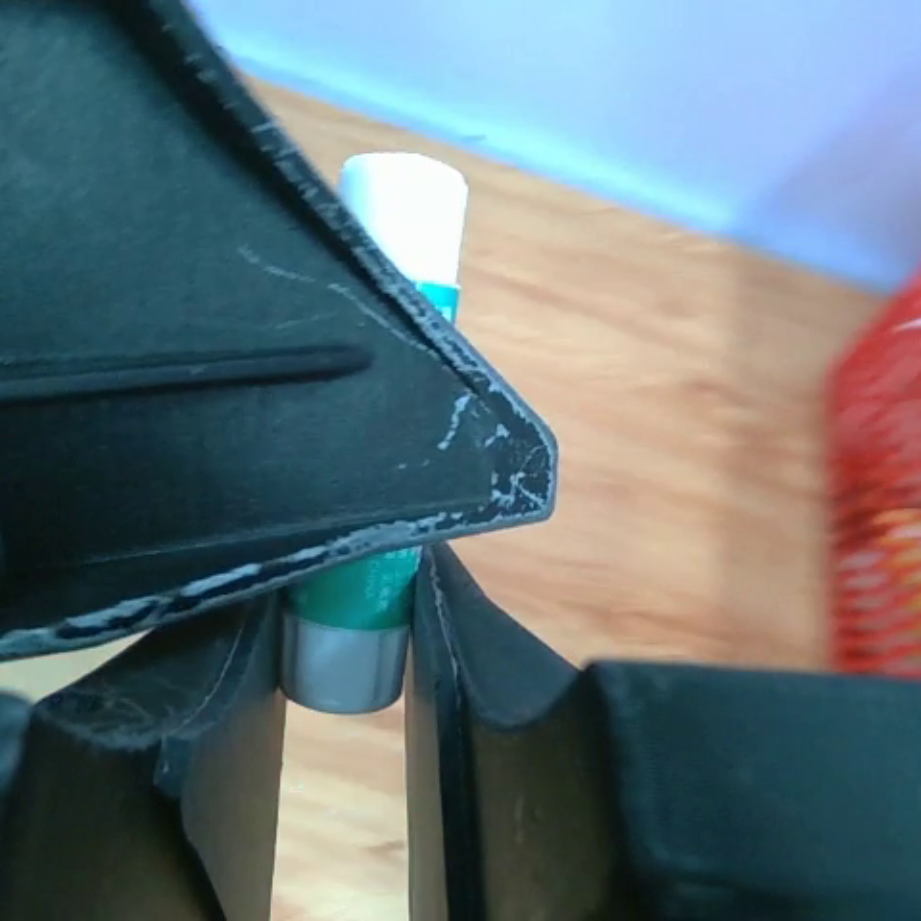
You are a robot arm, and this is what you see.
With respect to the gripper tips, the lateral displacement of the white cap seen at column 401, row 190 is 1.4cm to the right.
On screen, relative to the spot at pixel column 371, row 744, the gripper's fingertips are higher.
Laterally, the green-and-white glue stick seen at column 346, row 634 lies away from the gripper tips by 0.7cm to the right.
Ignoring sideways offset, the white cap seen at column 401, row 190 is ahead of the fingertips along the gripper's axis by 1.3cm.
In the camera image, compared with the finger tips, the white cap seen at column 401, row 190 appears higher.
